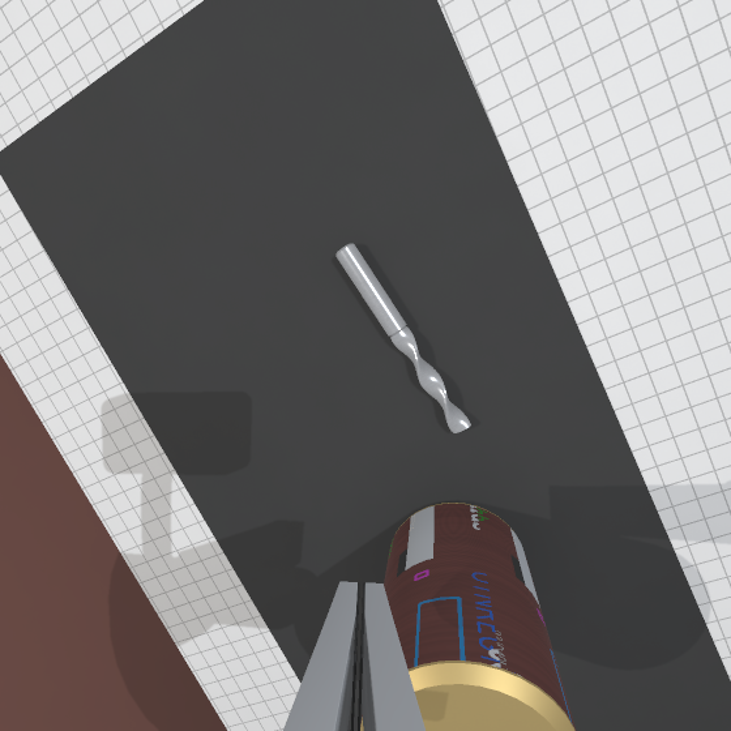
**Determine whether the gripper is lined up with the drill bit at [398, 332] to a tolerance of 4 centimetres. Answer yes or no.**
No

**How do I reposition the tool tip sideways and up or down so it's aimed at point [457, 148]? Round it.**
Right: 4 centimetres, then up: 18 centimetres

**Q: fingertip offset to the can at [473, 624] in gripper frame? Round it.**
Right: 4 centimetres, then down: 1 centimetre, then forward: 2 centimetres

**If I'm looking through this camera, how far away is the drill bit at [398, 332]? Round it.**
23 centimetres

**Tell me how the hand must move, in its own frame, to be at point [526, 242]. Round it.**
Right: 8 centimetres, then up: 14 centimetres, then forward: 7 centimetres

